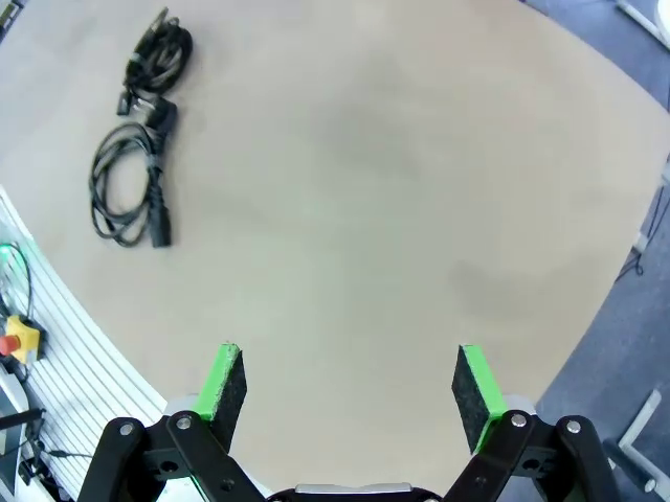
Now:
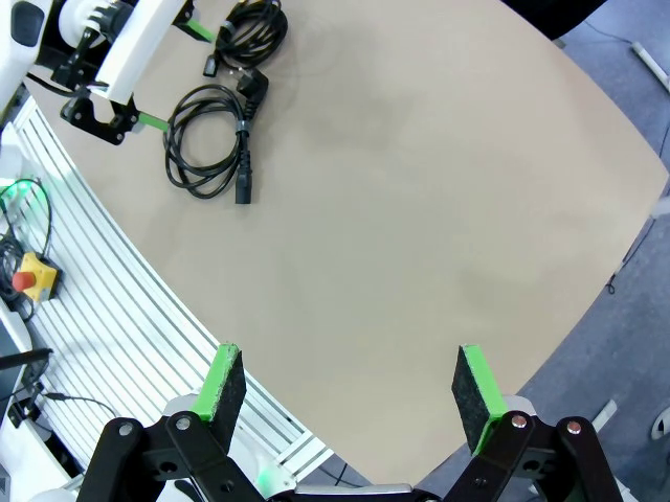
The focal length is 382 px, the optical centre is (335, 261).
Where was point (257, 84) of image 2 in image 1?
[161, 113]
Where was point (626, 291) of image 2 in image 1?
[656, 269]
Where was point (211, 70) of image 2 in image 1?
[124, 108]
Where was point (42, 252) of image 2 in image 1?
[27, 314]
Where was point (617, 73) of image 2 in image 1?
[606, 36]
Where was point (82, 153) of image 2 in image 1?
[29, 215]
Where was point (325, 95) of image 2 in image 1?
[234, 110]
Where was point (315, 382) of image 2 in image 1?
[264, 436]
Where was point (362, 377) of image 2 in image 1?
[315, 428]
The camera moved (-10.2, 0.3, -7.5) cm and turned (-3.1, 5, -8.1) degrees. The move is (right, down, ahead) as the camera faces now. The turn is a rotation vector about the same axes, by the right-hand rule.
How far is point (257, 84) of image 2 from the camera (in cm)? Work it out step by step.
In image 1: (161, 113)
Lens distortion: too large to triangulate
Depth by eye ≈ 41.3 cm
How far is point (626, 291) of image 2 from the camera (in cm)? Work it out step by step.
In image 1: (656, 269)
Lens distortion: too large to triangulate
Depth by eye ≈ 120.6 cm
